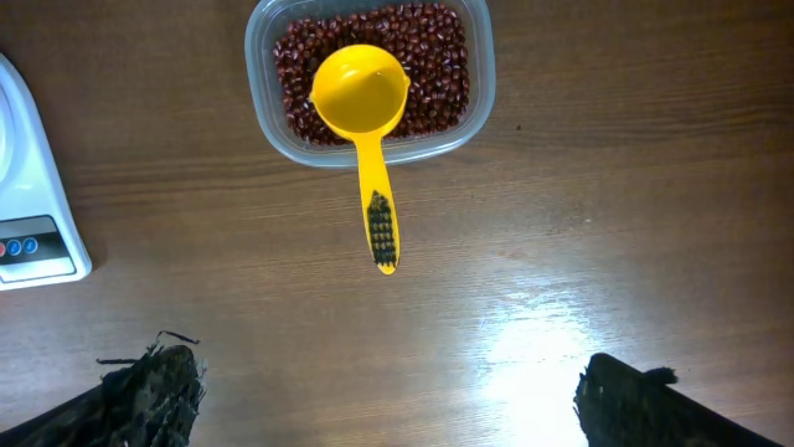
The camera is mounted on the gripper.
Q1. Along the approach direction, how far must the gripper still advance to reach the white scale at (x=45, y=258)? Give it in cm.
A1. 22.6 cm or so.

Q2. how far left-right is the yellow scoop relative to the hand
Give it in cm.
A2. 2.5 cm left to line up with the yellow scoop.

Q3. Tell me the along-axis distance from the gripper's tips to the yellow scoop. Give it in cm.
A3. Close to 22.1 cm.

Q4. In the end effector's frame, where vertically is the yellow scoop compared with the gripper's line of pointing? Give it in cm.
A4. Target offset 4.0 cm up.

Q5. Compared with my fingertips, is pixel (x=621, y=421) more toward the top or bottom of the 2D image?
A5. Pixel (x=621, y=421) is nearer the bottom of the 2D image than the fingertips.

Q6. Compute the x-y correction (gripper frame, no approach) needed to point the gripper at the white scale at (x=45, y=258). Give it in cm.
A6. The in-plane displacement from the gripper axis to the white scale at (x=45, y=258) amounts to 30.2 cm left and 10.0 cm down.

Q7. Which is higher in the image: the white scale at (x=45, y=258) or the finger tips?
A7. In the image, the white scale at (x=45, y=258) appears higher than the finger tips.

